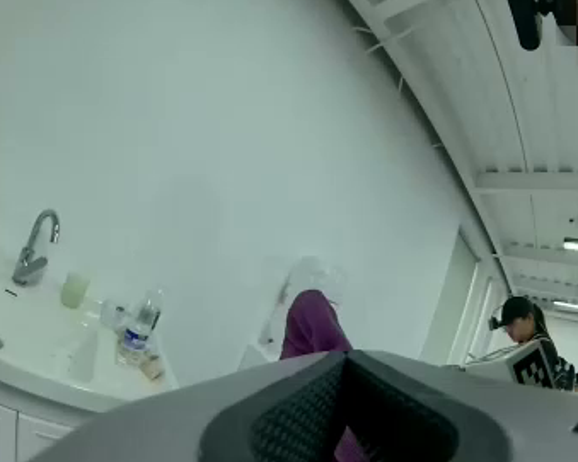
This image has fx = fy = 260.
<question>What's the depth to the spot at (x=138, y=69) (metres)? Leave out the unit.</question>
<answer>0.83</answer>
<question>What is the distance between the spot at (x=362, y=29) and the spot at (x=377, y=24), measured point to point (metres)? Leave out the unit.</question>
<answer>0.12</answer>
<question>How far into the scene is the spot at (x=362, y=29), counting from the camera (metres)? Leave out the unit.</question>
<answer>1.36</answer>
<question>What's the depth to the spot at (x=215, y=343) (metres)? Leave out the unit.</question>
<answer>1.08</answer>
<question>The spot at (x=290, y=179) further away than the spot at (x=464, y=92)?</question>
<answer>Nope.</answer>
